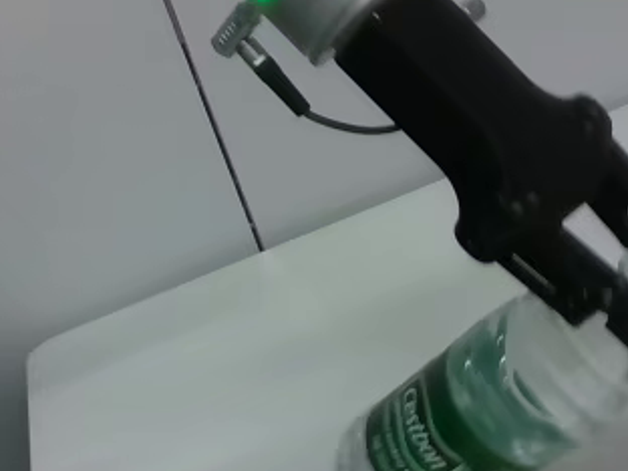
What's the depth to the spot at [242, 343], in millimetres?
770 millimetres

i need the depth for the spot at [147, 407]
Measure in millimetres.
724 millimetres

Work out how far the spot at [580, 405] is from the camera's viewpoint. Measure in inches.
17.0 inches

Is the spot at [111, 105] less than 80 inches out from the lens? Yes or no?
yes

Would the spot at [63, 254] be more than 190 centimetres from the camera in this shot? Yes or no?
no

